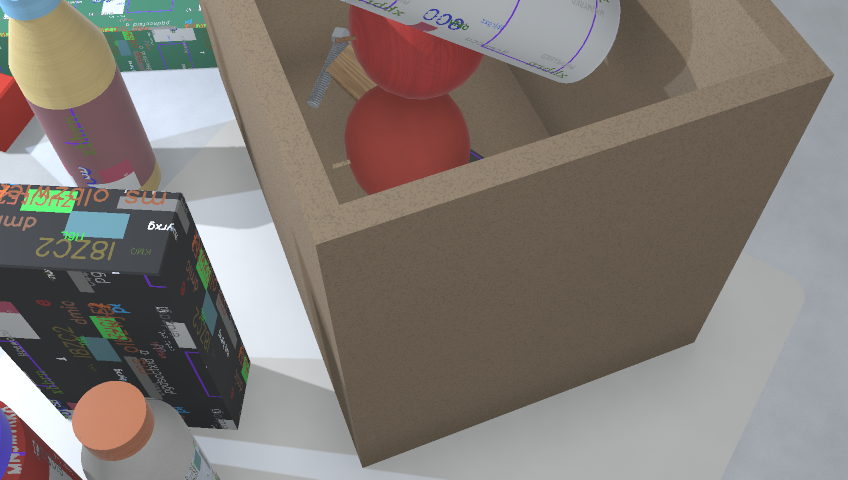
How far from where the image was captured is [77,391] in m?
0.47

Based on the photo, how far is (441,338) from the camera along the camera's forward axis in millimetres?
393

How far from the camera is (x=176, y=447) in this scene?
399 mm

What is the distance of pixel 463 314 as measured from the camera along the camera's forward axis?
0.38 metres

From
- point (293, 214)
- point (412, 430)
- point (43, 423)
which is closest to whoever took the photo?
point (293, 214)

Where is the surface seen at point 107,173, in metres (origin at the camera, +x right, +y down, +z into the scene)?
(-0.187, -0.039, 0.543)

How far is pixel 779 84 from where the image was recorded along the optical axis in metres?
0.34

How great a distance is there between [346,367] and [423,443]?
4.95 inches

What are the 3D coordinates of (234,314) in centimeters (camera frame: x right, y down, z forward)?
(-11.1, 4.4, 53.6)

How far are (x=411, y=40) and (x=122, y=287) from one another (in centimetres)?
17.4

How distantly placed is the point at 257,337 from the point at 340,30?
0.643 feet

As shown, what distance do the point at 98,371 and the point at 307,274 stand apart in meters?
0.12

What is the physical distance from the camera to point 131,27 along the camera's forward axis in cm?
60.9

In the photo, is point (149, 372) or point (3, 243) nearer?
point (3, 243)

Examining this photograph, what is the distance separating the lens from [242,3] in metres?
0.36

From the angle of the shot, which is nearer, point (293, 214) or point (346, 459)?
point (293, 214)

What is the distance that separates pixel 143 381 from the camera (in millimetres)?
449
